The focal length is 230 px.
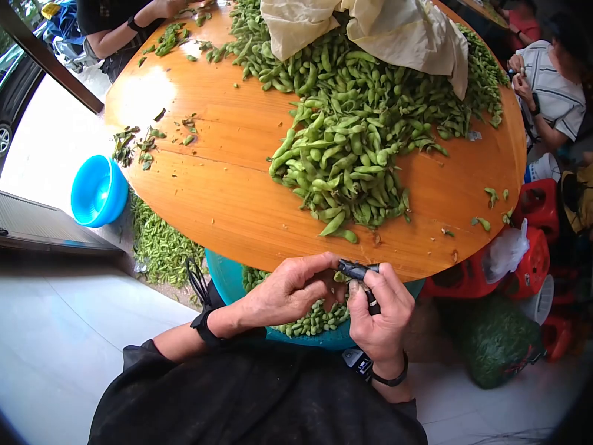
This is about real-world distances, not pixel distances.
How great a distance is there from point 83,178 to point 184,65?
1.074m

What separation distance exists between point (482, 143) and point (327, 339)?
1.725 ft

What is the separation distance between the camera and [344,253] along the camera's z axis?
315 mm

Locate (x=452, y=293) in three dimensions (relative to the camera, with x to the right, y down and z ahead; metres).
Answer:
(0.743, 0.346, 0.856)

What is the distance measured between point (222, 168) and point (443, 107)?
1.350ft

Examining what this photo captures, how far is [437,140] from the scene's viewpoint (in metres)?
0.337

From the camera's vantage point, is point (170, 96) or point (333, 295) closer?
point (333, 295)

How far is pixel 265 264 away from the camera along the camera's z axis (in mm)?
307

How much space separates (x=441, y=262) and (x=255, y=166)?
337mm

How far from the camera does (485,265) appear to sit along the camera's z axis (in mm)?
612

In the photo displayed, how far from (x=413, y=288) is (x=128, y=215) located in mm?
1327

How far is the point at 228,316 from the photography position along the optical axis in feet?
0.785

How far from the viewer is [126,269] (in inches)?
38.78

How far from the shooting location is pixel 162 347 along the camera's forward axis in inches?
9.79

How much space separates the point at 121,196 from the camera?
91.8 centimetres

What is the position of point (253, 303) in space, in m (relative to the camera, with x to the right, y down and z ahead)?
(-0.045, 0.088, 0.231)

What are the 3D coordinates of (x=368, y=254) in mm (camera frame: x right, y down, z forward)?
(105, 46, 317)

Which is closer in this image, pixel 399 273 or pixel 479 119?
pixel 399 273

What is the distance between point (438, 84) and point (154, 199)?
534 millimetres

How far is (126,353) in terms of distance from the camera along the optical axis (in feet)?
0.706

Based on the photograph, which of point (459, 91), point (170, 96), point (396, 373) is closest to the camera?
point (396, 373)

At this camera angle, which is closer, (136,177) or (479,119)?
(136,177)

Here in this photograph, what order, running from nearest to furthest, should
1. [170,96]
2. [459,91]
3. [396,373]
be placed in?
[396,373], [459,91], [170,96]
